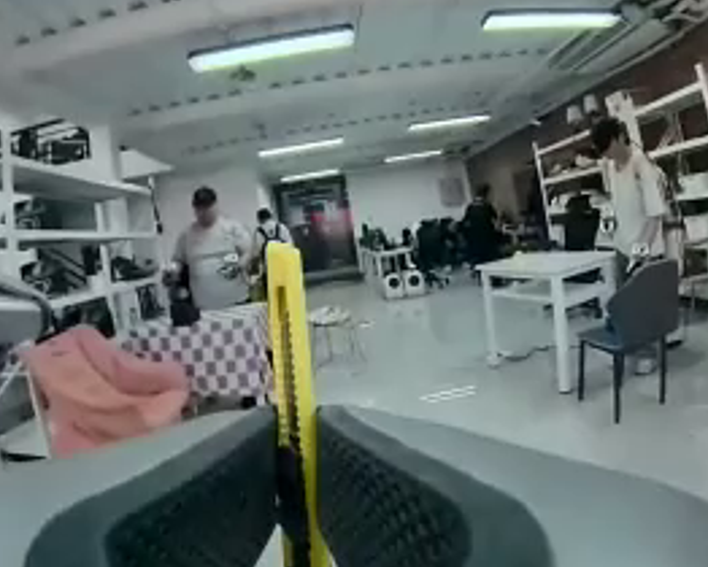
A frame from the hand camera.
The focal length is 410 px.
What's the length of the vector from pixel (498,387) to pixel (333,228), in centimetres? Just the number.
368.9
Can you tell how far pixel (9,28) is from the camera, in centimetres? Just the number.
199.2
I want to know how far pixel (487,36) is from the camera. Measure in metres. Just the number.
3.808
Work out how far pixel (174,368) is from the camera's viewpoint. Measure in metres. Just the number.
2.385
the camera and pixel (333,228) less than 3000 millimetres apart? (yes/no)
No
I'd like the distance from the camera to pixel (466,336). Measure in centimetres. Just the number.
433.8
